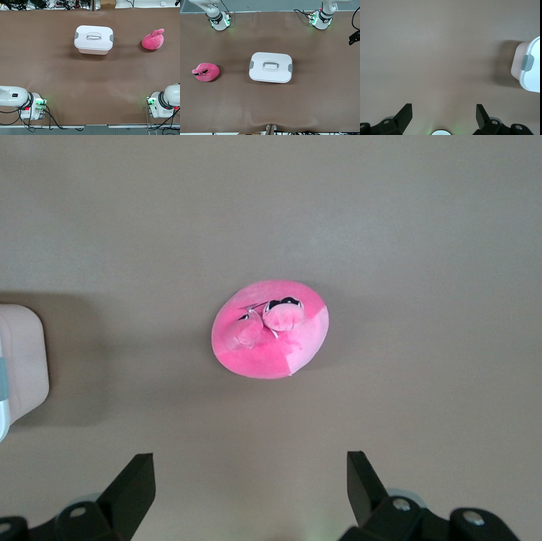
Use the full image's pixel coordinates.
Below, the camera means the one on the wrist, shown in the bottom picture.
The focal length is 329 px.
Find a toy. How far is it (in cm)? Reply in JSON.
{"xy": [272, 341], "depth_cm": 44.7}
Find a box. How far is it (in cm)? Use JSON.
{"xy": [21, 355], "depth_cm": 51.8}
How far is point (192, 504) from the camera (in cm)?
66.6
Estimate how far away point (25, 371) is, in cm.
52.5
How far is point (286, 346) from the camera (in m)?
0.46
